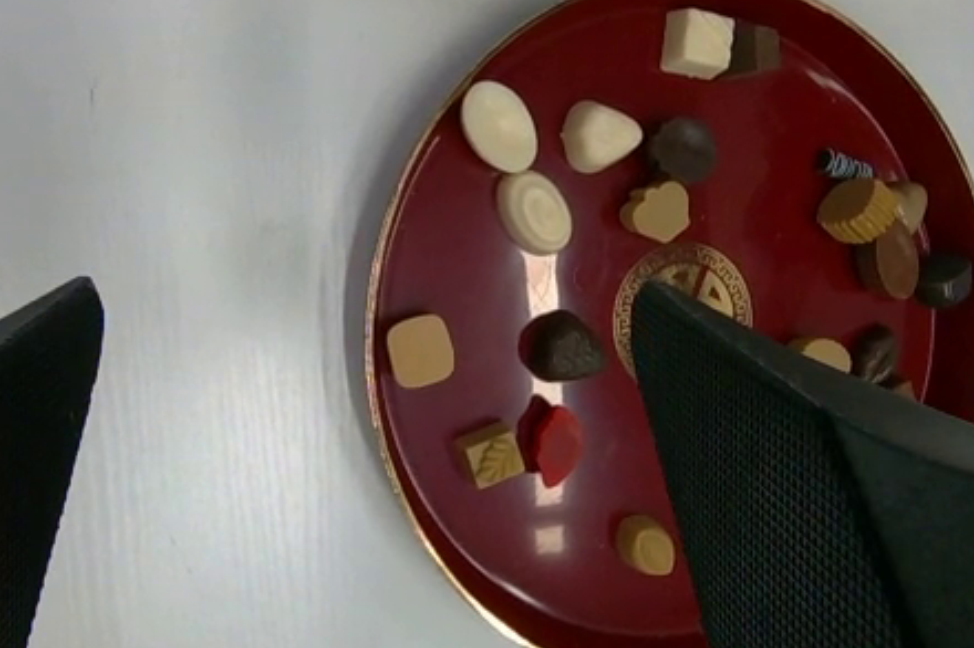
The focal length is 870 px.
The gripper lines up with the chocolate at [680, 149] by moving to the right.
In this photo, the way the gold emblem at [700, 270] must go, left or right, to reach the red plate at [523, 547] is left.
